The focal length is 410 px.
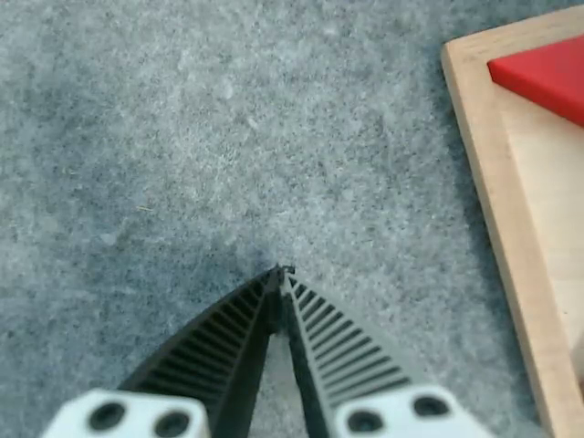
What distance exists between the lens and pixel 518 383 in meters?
0.124

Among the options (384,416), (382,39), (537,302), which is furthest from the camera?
(382,39)

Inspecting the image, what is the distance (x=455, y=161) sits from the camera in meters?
0.132

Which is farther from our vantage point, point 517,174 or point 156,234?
point 156,234

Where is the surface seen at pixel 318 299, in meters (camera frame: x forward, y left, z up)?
(0.109, -0.007, -0.021)

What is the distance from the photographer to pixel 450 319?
0.128 metres

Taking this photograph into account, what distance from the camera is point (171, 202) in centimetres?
14.4

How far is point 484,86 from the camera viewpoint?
12.5cm

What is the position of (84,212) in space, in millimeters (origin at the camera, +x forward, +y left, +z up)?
(148, 74, 3)

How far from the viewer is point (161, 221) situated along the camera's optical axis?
0.144 meters

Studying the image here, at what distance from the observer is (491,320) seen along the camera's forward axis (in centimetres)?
12.6

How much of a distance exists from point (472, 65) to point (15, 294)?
0.172 m

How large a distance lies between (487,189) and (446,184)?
0.013m

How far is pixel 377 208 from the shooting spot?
13.4 cm

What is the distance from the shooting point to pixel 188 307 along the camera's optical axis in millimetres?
139

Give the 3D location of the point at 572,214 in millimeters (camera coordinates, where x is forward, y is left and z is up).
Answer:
(124, -84, 2)

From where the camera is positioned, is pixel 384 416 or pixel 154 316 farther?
pixel 154 316

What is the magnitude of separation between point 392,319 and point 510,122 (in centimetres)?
7.1

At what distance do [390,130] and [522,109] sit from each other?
40 mm

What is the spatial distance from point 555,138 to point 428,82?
0.042 m

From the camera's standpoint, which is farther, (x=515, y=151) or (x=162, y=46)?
(x=162, y=46)

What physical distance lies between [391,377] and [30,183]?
5.59 inches

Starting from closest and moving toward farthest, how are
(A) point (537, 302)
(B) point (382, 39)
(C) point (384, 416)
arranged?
(C) point (384, 416), (A) point (537, 302), (B) point (382, 39)
